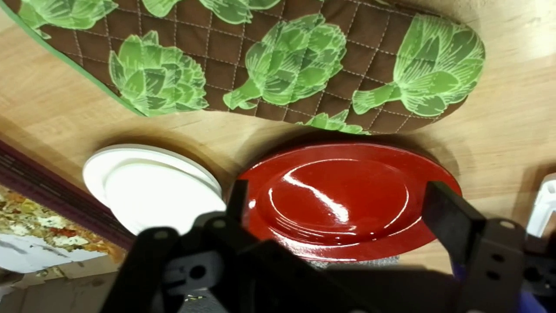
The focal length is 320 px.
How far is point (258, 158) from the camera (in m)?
0.335
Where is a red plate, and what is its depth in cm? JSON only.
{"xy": [336, 192], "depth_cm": 36.4}
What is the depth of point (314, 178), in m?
0.346
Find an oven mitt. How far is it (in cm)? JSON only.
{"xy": [354, 66], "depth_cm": 21.2}
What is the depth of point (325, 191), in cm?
36.3
